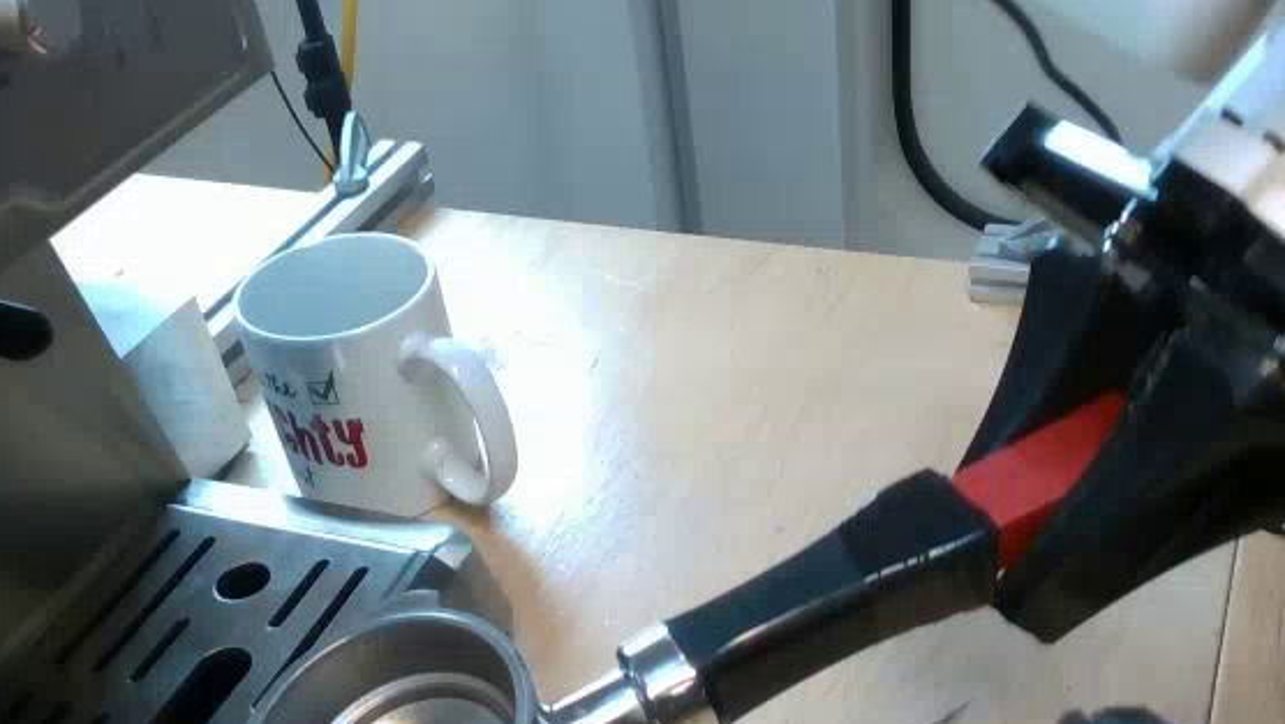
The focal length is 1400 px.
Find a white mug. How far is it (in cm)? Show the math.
Position in the image: (391, 419)
Edge pixels: (320, 242), (428, 508)
Span in the image = sqrt((428 - 320)^2 + (508 - 242)^2) = 287 px
Physical span: about 12.0 cm
Distance = focal length * physical span / span in the image = 1400 * 12.0 / 287 = 58.5 cm
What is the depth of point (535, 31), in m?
1.36
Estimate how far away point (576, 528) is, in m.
0.57
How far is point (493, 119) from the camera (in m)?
1.44
